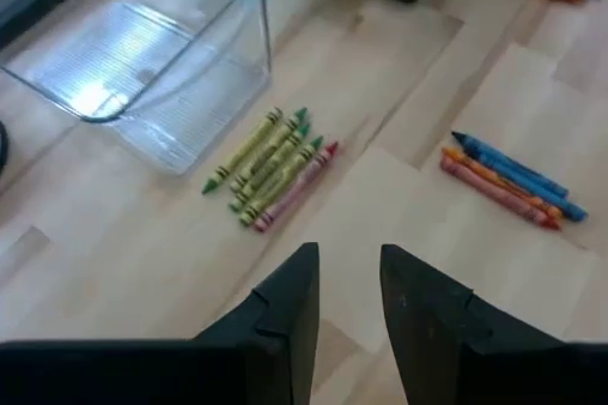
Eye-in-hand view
[request] Suppose the picture is rotated 360 degrees. Which side of the gripper would the red crayon at (451, 165) then be on, left or right?
[reply] right
[request] Passing an item from the spot of the red crayon at (451, 165) to the spot of the thin blue crayon at (573, 212), which image direction does it move: left or right?
[reply] right
[request] Would moving the gripper leftward in the image take it from the longer blue crayon at (475, 147) toward the thin blue crayon at (573, 212)?
[reply] no
[request] To extend this photo's scene beyond the gripper, continuing away from the orange crayon at (484, 171), should I add canvas on the left or right edge?
[reply] left
